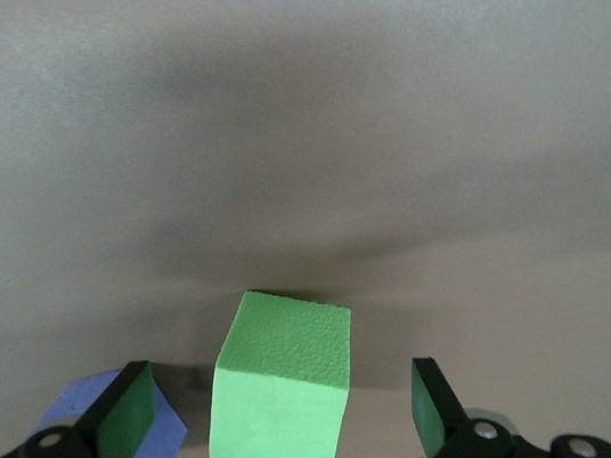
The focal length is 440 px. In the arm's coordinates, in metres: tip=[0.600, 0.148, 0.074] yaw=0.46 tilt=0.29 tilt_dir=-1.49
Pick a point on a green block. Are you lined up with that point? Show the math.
Green block: pixel (283, 365)
Spot straight below the gripper: (306, 262)
Offset right in the picture ≈ -0.005 m
Offset up in the picture ≈ -0.026 m
Picture right, in the arm's axes = (cos(yaw), sin(yaw)) = (cos(0.46), sin(0.46)) = (0.896, 0.444)
Picture up, in the arm's axes = (-sin(yaw), cos(yaw)) = (-0.444, 0.896)
Move = offset right * picture right + offset up * picture up = -0.005 * (0.896, 0.444) + (-0.026) * (-0.444, 0.896) = (0.007, -0.026) m
New position = tip + move = (0.600, 0.148) + (0.007, -0.026) = (0.607, 0.122) m
Distance to move = sqrt(0.007^2 + (-0.026)^2) = 0.027 m
Lined up (within 0.02 m)? 0.027 >= 0.02, so no
